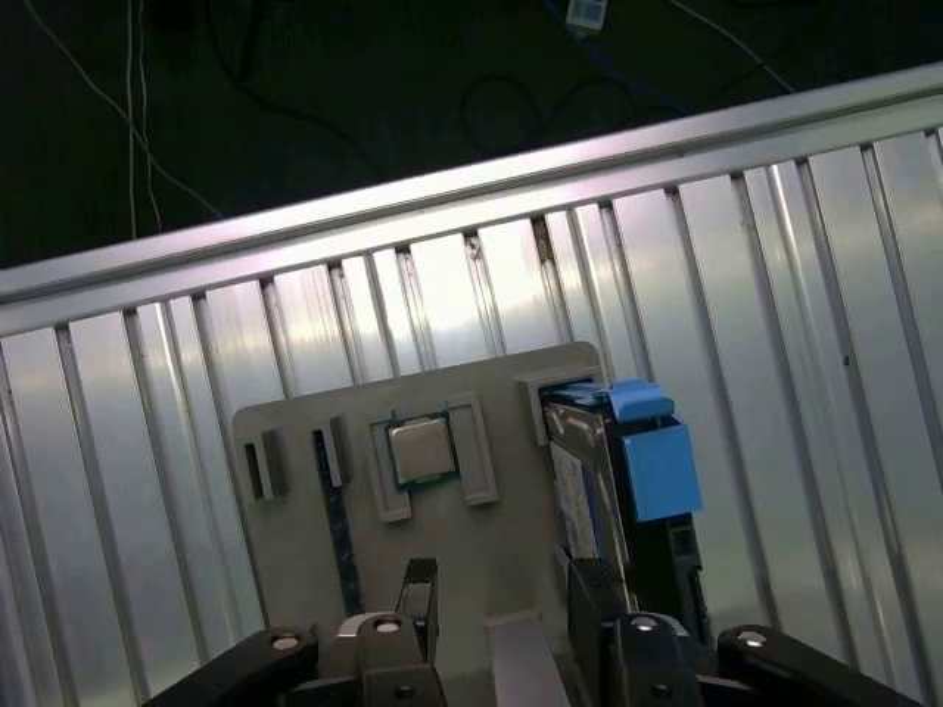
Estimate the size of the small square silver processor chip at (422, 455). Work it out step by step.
Physical size ≈ 3.3 cm
Edge pixels: (415, 419), (427, 478)
Apparent size = sqrt((427 - 415)^2 + (478 - 419)^2) = 60 px
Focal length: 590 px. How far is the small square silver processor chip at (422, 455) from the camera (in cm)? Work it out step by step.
Distance from the camera = focal length * physical size / apparent size = 590 * 3.3 / 60 = 32.5 cm
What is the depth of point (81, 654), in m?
0.328
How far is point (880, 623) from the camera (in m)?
0.336
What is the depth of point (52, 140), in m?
1.178
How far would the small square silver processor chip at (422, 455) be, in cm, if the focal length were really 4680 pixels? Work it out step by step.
Distance from the camera = focal length * physical size / apparent size = 4680 * 3.3 / 60 = 257.4 cm
